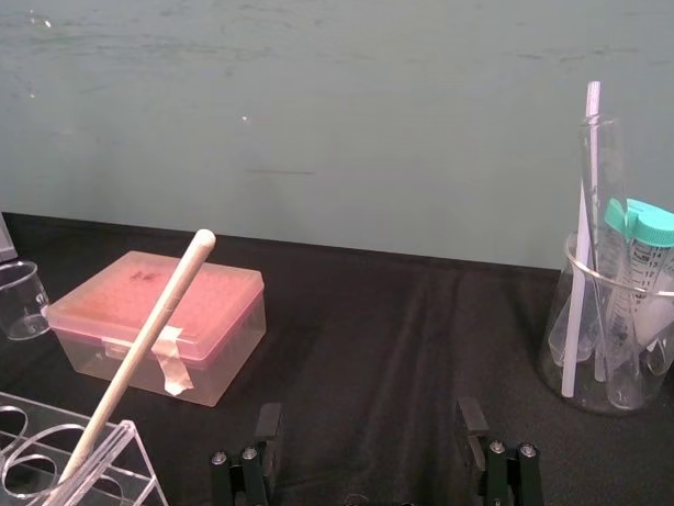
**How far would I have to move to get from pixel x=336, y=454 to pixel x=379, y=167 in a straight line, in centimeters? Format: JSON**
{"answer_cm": 51.1}

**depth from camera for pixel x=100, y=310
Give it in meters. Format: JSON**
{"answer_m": 0.277}

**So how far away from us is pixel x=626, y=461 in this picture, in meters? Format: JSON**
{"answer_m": 0.234}

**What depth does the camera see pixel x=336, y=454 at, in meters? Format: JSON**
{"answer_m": 0.244}

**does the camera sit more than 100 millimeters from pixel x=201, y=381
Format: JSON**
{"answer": true}

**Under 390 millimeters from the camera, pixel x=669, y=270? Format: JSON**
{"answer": true}

